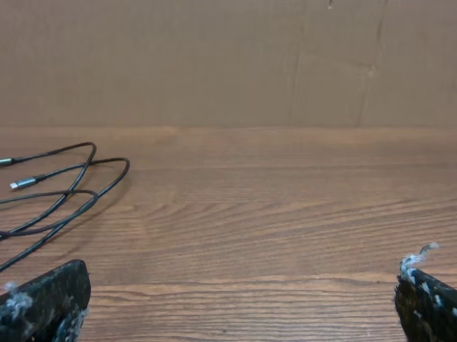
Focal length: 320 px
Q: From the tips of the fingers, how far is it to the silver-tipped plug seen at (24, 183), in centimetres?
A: 44.1
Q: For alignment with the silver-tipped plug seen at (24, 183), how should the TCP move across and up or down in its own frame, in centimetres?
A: left: 30.0 and down: 12.9
